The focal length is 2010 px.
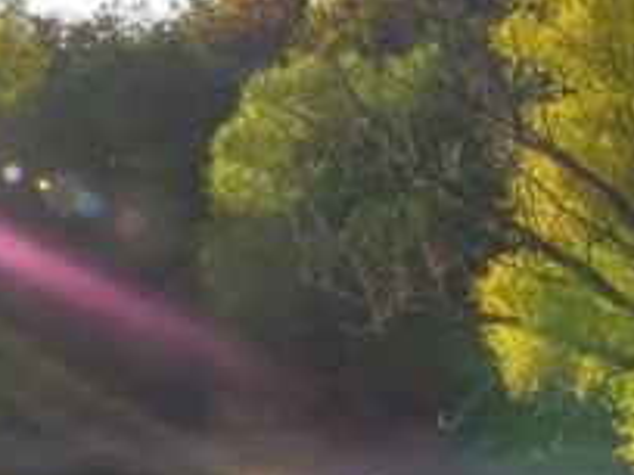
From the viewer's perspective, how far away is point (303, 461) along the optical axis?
78.9 m

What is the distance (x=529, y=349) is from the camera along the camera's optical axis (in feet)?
170

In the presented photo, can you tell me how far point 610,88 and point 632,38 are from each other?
1.30m

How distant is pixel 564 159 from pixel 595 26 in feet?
14.3

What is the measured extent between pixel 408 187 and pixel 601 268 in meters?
20.0

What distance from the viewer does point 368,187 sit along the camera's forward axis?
2954 inches

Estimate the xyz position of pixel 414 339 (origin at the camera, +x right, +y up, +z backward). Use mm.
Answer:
(3813, -3995, -78231)

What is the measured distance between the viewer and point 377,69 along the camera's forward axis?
79190 millimetres

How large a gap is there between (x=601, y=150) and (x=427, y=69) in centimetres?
476

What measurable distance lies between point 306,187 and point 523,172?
23970mm

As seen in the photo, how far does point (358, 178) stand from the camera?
246 ft

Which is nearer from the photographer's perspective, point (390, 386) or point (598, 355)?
point (598, 355)

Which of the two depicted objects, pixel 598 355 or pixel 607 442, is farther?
pixel 607 442

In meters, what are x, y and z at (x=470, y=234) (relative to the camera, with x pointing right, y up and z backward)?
(5.19, 0.10, -67.92)

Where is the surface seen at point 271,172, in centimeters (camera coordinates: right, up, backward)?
(-170, 245, -7586)

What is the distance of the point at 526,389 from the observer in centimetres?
5322

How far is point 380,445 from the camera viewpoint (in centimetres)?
7860

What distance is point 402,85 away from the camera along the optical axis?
66.1 meters

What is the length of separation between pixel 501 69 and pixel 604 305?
256 inches

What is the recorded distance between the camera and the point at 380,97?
72.4 metres
